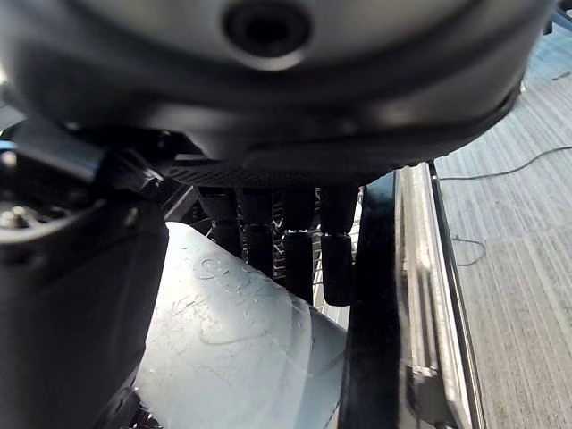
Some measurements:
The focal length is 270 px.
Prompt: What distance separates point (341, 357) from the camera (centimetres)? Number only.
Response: 9.2

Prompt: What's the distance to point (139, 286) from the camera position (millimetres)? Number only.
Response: 65

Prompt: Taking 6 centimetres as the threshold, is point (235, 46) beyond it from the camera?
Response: No

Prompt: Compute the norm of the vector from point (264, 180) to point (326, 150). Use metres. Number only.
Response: 0.027

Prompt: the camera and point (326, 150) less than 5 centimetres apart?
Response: No

